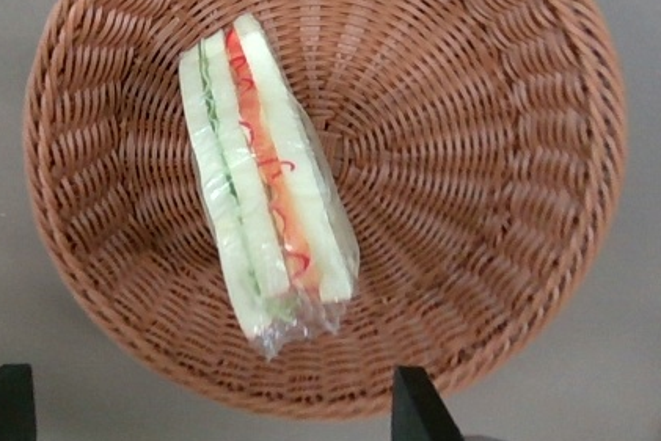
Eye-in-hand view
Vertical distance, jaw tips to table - 20.3 centimetres.
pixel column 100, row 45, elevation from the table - 3.4 centimetres.
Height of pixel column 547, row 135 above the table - 2.7 centimetres.
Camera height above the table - 34.1 centimetres.
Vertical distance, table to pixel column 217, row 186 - 8.6 centimetres.
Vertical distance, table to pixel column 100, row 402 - 0.0 centimetres.
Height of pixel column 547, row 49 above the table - 3.8 centimetres.
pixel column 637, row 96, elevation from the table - 0.0 centimetres.
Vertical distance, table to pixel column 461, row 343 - 4.4 centimetres.
